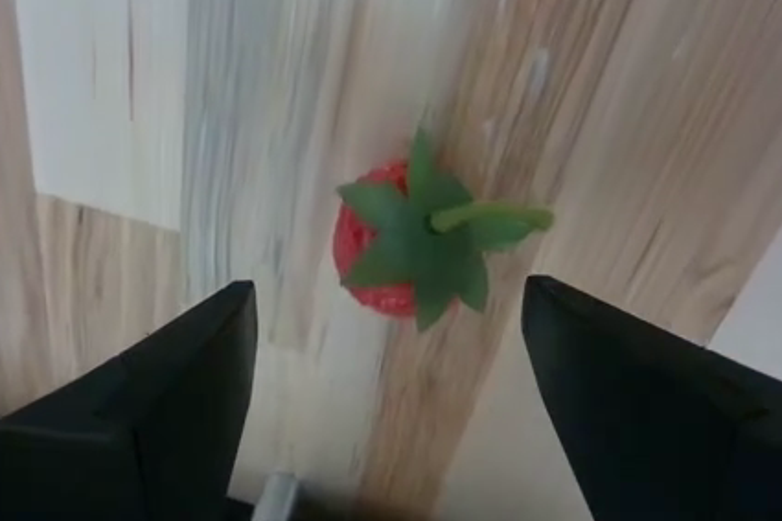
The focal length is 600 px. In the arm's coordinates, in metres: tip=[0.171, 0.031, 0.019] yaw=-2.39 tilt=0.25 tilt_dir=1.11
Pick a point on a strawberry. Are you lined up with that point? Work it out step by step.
Strawberry: pixel (418, 234)
Spot straight below the gripper: (390, 293)
Error right in the image ≈ 0.004 m
Error up in the image ≈ 0.010 m
Image right, in the arm's axes = (cos(yaw), sin(yaw)) = (cos(-2.39), sin(-2.39)) = (-0.731, -0.683)
Image up, in the arm's axes = (-sin(yaw), cos(yaw)) = (0.683, -0.731)
Move = error right × image right + error up × image up = 0.004 × (-0.731, -0.683) + 0.010 × (0.683, -0.731) = (0.004, -0.010) m
New position = tip + move = (0.171, 0.031) + (0.004, -0.010) = (0.175, 0.021) m
Length of the move = √(0.004² + (-0.010)²) = 0.011 m
Lined up (within 0.02 m)? 0.011 < 0.02, so yes
